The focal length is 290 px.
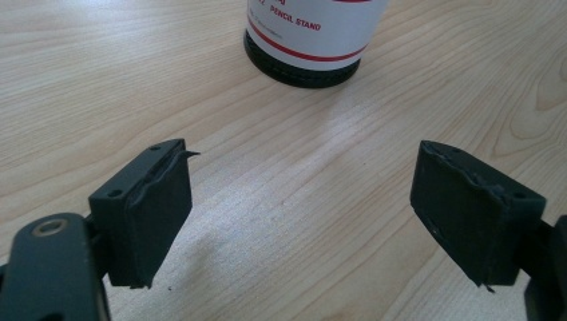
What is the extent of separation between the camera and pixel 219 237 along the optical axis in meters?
0.132

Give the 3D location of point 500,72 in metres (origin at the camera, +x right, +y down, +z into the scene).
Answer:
(0.173, -0.070, 0.229)

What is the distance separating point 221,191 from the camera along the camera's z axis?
14.3 cm

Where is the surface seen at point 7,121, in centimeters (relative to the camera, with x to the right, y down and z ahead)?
(-13.9, -2.0, 14.6)

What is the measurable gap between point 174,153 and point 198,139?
0.066m

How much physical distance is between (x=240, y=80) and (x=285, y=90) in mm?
29

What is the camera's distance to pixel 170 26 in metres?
0.199

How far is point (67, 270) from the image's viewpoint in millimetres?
54

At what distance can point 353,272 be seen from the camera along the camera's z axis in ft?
0.436

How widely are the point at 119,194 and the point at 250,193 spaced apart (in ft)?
0.262

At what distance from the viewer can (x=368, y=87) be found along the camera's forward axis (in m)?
0.197

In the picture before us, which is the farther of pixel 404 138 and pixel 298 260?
pixel 404 138

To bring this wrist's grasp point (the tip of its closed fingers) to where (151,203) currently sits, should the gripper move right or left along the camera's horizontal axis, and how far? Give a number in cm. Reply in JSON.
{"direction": "left", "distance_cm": 3.9}

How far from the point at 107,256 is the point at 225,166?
0.279 ft

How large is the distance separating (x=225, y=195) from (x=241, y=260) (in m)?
0.032

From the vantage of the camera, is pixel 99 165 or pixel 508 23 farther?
pixel 508 23

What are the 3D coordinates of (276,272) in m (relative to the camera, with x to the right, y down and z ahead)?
(-0.003, 0.049, 0.128)

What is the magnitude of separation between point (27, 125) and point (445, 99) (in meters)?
0.251

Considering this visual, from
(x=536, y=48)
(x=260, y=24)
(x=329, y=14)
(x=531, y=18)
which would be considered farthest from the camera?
(x=531, y=18)

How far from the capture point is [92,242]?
65mm

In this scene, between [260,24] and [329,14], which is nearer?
[329,14]

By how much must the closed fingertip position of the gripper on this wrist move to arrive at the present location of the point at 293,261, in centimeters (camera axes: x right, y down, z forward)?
(0.0, 5.0, 2.4)

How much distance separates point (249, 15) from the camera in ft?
0.572

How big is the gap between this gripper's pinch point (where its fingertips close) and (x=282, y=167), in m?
0.049

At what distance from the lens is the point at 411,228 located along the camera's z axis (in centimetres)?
14.8

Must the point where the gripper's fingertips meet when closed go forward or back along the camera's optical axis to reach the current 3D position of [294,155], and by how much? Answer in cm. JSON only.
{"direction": "forward", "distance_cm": 5.2}

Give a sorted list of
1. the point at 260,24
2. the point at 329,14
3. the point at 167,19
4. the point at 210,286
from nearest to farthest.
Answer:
the point at 210,286, the point at 329,14, the point at 260,24, the point at 167,19
